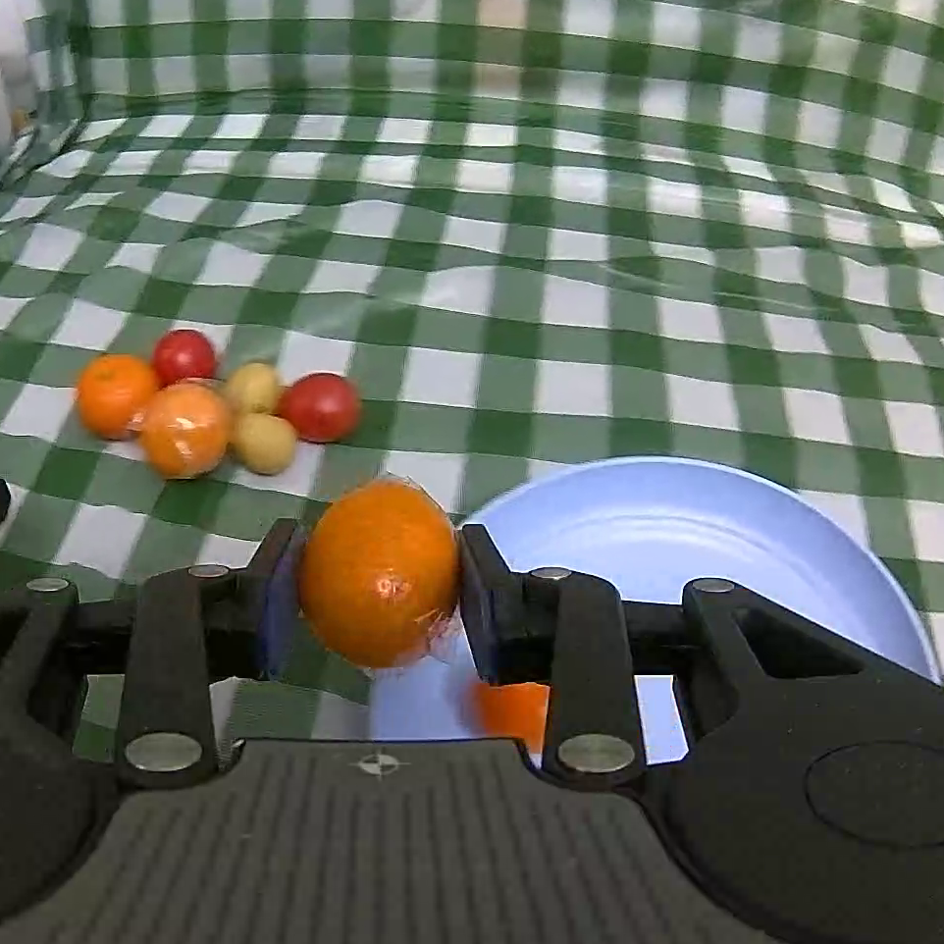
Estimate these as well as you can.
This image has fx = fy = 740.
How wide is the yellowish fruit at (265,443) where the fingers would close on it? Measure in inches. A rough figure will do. Approximately 1 inch
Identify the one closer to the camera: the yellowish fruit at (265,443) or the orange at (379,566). The orange
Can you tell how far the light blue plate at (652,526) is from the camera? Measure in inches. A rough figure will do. Approximately 10 inches
